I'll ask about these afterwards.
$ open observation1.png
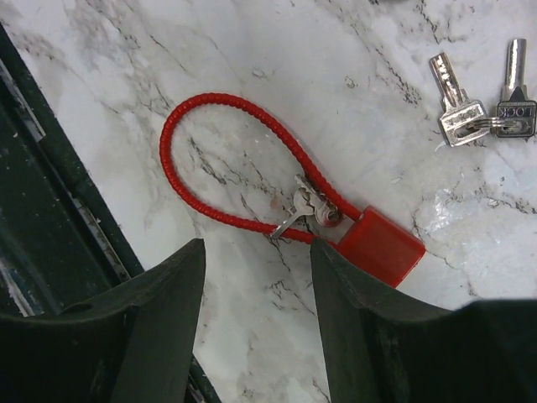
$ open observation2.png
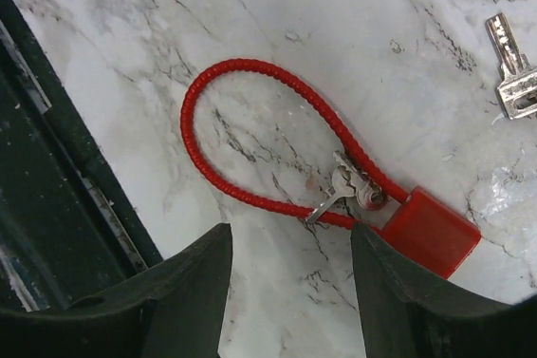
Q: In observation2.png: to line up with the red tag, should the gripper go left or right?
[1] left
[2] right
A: 2
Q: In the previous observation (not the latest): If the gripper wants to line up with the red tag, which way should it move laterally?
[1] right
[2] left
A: 1
